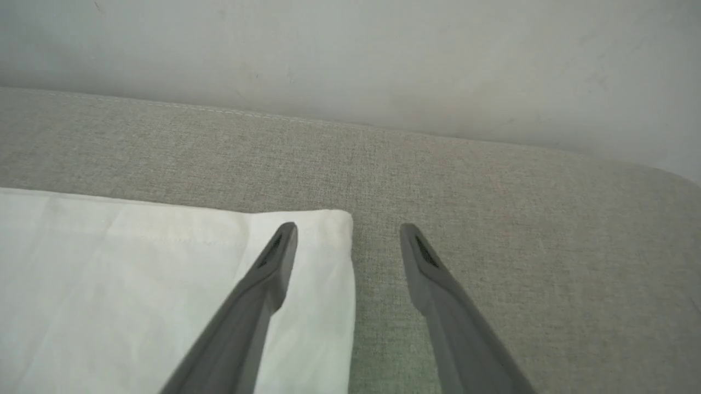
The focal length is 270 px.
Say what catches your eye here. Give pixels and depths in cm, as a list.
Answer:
- pale wall [350, 55]: 23.5 cm

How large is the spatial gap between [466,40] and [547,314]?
20.0cm

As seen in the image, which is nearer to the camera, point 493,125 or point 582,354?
point 582,354

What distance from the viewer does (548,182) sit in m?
0.188

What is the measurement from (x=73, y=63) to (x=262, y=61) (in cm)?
20.9

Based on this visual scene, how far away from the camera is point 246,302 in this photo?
0.239 ft

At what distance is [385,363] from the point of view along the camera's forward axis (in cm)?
12.2

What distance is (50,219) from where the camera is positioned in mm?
129

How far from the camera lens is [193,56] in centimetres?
25.2

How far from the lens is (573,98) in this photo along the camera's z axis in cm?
25.3

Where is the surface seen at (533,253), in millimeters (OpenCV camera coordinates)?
(110, 34, 158)

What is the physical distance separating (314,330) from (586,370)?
0.464ft

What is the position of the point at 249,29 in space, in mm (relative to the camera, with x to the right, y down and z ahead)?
(-81, -138, 220)

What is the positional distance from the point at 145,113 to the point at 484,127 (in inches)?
12.64

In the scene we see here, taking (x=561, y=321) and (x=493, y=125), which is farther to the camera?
(x=493, y=125)

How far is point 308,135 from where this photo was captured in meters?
0.186

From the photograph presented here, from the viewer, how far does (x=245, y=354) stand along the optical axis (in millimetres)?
64
